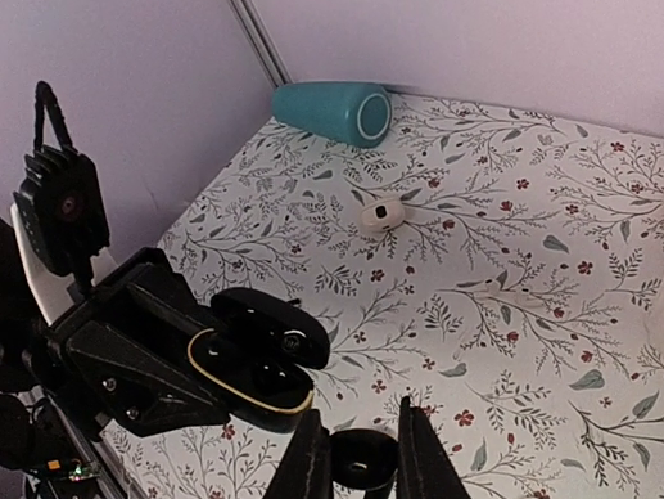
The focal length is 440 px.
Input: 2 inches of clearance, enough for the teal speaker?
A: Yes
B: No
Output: B
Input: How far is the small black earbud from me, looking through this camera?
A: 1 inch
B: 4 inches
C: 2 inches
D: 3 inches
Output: D
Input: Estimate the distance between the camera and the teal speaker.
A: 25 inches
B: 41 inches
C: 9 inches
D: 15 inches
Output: A
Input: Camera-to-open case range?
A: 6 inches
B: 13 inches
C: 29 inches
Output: A
